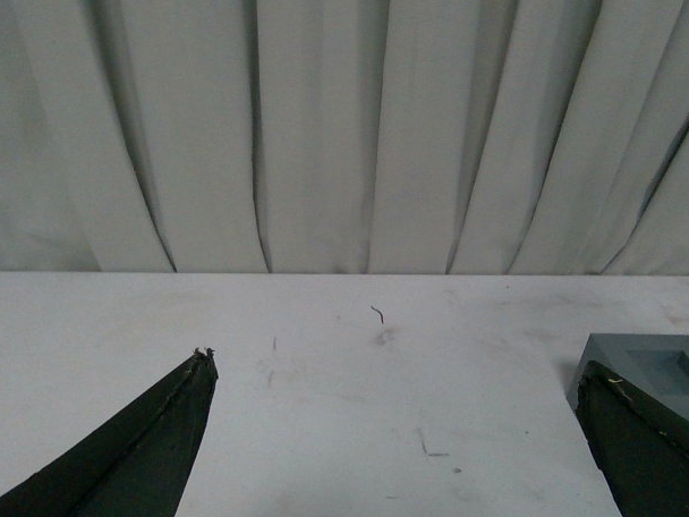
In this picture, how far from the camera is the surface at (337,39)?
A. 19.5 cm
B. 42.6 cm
B.
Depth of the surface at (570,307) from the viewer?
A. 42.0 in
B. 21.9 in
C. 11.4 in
B.
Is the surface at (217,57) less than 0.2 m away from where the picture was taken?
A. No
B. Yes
A.
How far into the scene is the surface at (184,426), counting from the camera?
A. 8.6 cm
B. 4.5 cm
A.
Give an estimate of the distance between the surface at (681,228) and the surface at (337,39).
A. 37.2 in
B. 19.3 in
B.
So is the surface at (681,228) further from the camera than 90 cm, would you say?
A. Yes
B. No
B.
